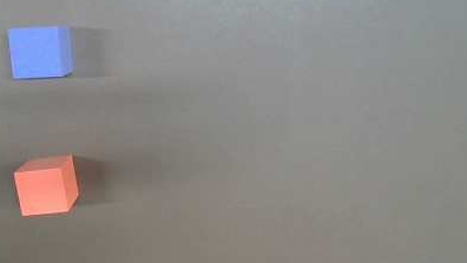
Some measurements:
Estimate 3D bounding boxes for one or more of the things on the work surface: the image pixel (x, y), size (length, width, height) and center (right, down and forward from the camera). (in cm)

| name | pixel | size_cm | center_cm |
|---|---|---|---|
| orange cube | [44, 185] | [7.0, 6.6, 6.3] | [-24.7, 6.8, 59.9] |

